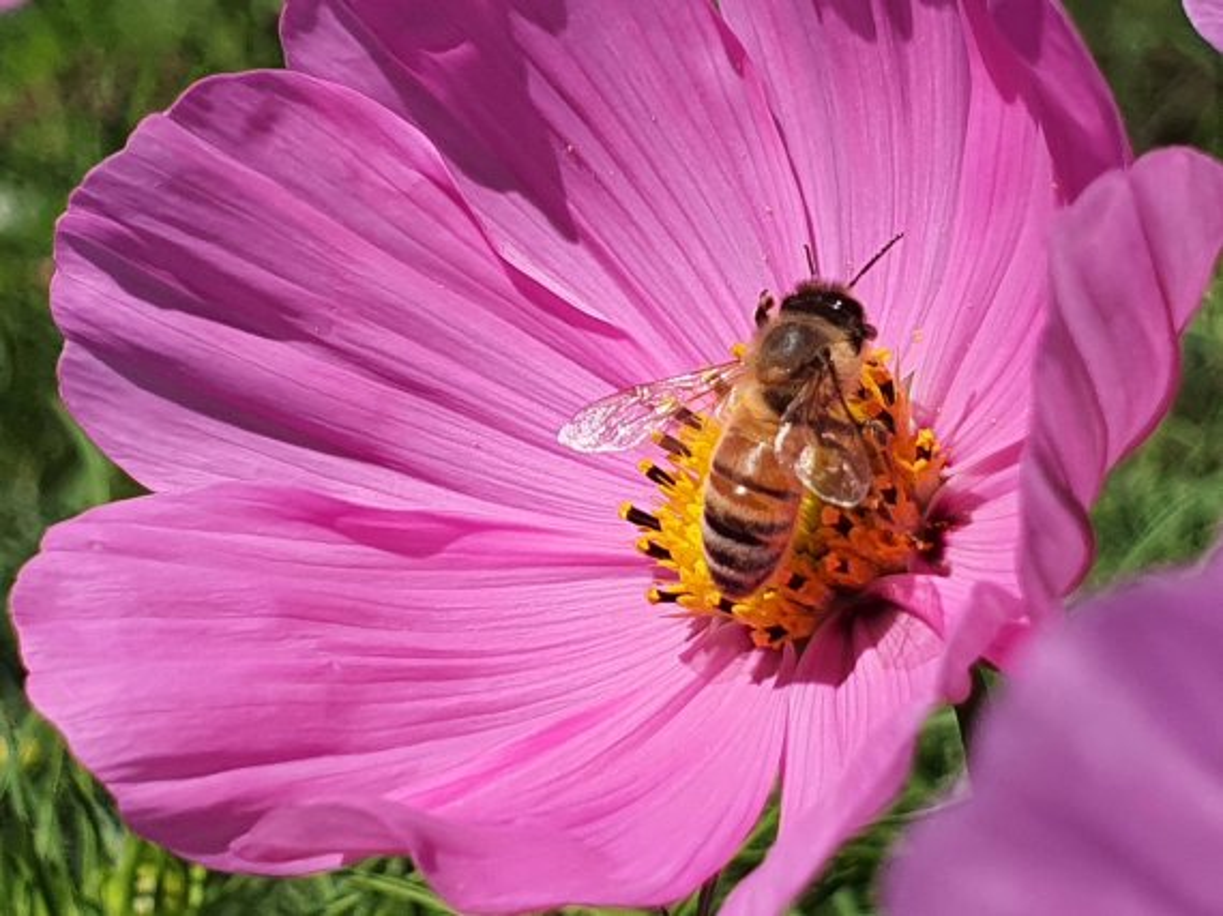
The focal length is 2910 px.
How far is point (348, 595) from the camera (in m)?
0.119
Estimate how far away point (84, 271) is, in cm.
12.5
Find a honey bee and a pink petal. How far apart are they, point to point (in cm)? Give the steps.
Honey bee: at (760, 425), depth ≈ 12.1 cm
Pink petal: at (393, 691), depth ≈ 11.7 cm
Offset across the image ≈ 1.8 cm
Depth offset = 12.1 − 11.7 = 0.4 cm
Total distance = √(offset across the image² + depth offset²) = √(1.8² + 0.4²) = 1.8 cm
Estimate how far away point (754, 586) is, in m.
0.115
